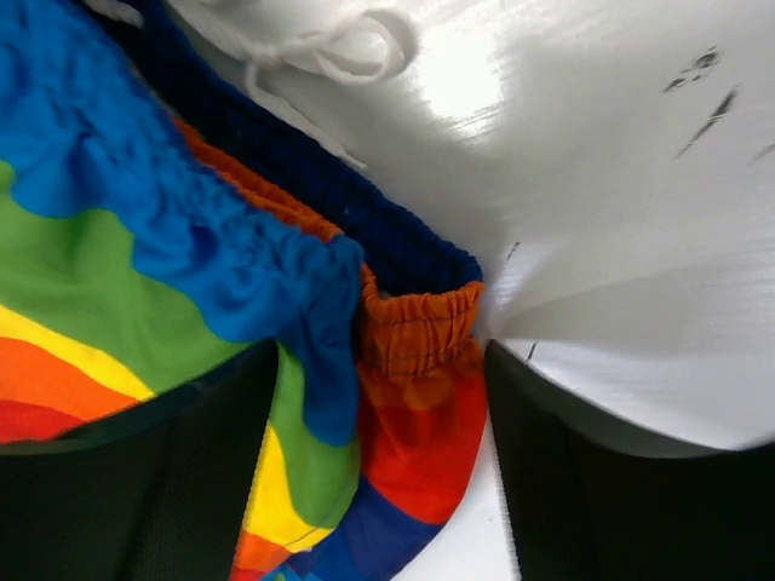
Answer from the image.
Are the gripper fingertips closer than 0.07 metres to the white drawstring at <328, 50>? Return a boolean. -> false
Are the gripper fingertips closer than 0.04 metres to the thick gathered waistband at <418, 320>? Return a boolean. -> true
